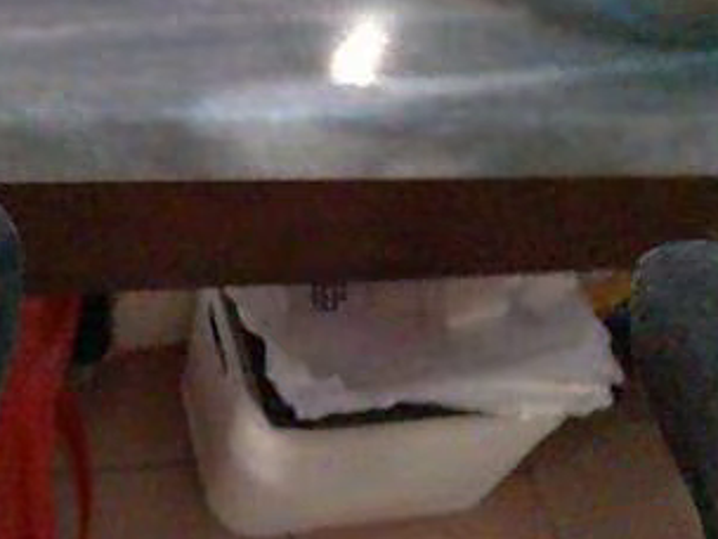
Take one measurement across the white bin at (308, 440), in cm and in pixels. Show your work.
Actual size ≈ 30.1 cm
Opposite edges: (186, 397), (478, 501)
Size in the image = √((478 - 186)² + (501 - 397)²) = 310 px
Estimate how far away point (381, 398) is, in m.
0.717
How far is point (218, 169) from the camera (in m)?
0.175
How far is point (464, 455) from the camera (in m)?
0.832
